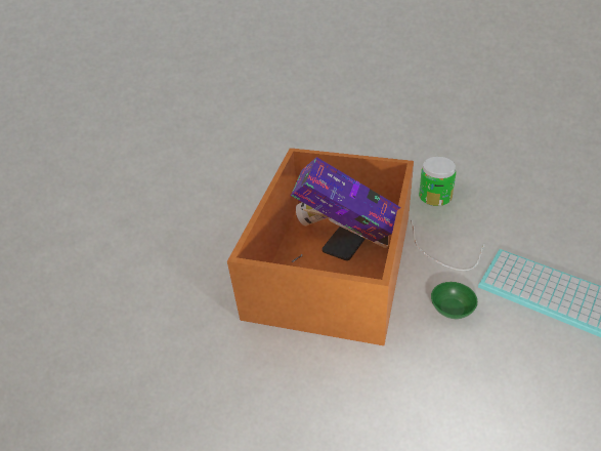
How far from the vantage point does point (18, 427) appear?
3.007 ft

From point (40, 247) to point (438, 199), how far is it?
39.03 inches

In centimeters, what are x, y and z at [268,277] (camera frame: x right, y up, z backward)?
(-5.8, -9.6, -94.8)

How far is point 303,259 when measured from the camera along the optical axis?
118.1 cm

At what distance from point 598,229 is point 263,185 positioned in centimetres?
86.1

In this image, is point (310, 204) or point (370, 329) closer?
point (370, 329)

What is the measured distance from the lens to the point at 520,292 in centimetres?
104.5

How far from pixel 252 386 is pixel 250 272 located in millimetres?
209

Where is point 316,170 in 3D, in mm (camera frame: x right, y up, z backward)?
(32, 105, -979)

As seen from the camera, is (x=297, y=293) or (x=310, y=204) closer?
(x=297, y=293)

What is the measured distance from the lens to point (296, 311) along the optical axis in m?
0.991

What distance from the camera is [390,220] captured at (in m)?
1.018

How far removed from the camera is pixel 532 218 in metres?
1.239

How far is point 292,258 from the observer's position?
46.68 inches

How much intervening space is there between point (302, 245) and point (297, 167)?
0.636 ft

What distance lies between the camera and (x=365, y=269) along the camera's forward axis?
1.144 m

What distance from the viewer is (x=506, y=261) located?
1.115 meters

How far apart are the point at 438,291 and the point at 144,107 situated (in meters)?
1.263

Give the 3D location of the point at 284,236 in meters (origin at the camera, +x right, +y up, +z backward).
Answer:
(-0.039, -0.026, -1.247)

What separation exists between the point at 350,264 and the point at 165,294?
414 mm
